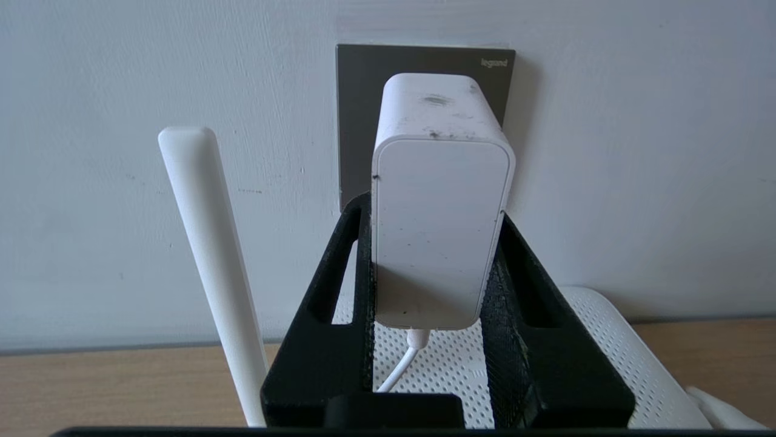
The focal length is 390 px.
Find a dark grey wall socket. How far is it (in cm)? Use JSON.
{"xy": [367, 62], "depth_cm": 18.9}
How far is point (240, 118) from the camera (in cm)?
20.6
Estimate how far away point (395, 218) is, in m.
0.092
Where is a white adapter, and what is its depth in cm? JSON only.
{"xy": [443, 158], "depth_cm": 8.4}
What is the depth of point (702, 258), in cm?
29.7
